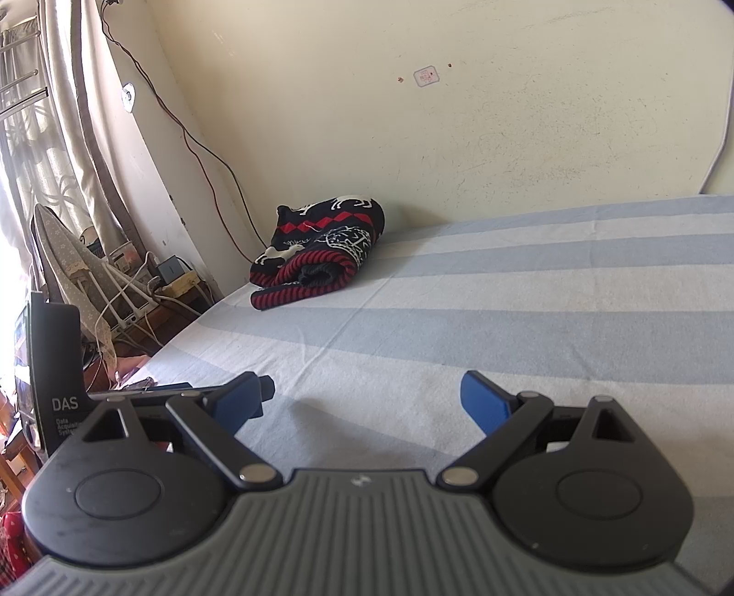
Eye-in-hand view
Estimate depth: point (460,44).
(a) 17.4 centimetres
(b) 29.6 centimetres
(b)
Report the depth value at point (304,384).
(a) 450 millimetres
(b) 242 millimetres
(b)
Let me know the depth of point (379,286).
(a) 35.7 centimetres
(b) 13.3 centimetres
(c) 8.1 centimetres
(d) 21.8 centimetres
(a)
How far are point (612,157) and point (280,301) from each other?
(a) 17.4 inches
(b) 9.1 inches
(a)
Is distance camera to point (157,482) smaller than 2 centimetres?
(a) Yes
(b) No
(b)
